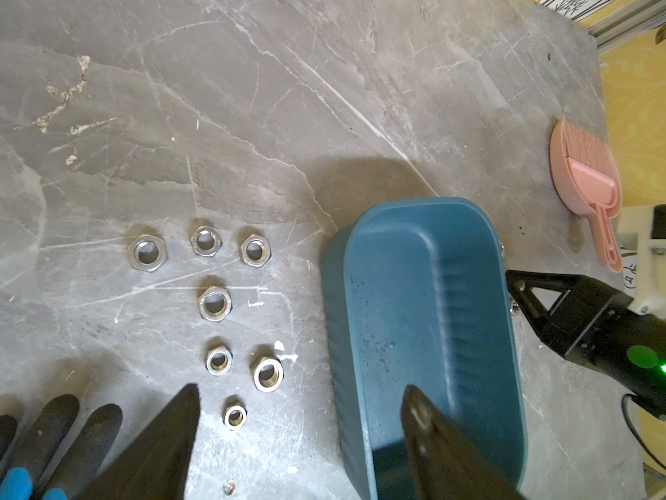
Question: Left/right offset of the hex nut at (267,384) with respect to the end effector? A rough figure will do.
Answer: left 0.02 m

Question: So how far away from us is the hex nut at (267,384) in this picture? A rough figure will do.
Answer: roughly 0.22 m

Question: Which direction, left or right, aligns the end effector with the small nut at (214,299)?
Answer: left

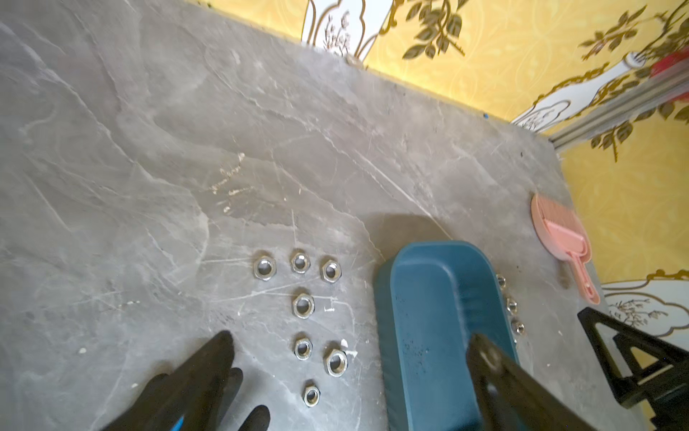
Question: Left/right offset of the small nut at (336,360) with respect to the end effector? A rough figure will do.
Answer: left 0.01 m

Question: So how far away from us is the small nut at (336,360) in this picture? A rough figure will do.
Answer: roughly 0.27 m

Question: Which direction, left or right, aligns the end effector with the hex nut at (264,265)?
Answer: left

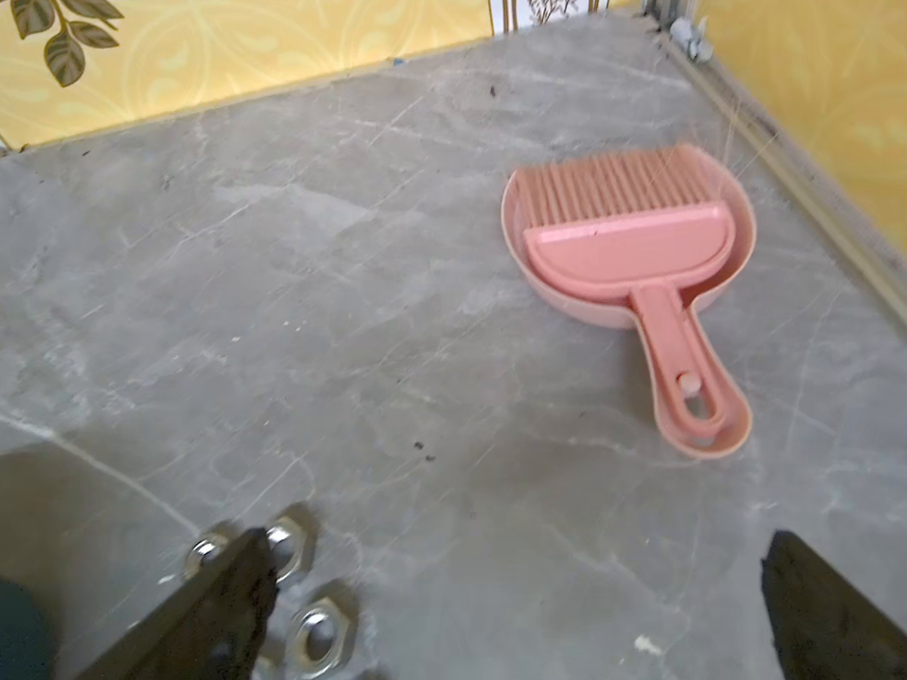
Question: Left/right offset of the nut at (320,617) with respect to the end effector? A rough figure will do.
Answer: left 0.08 m

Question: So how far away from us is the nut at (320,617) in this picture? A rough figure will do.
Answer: roughly 0.21 m

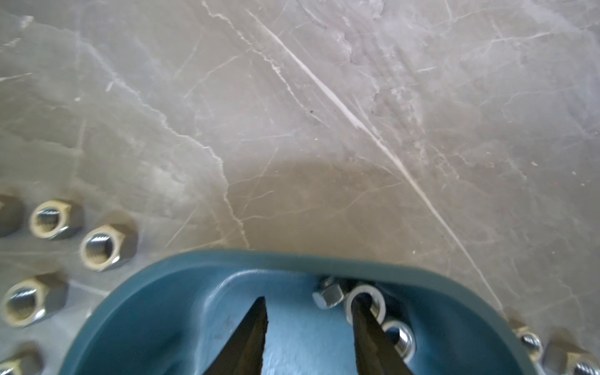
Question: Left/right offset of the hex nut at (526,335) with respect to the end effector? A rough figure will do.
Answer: right 0.13 m

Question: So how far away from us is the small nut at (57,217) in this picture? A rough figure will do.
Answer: roughly 0.13 m

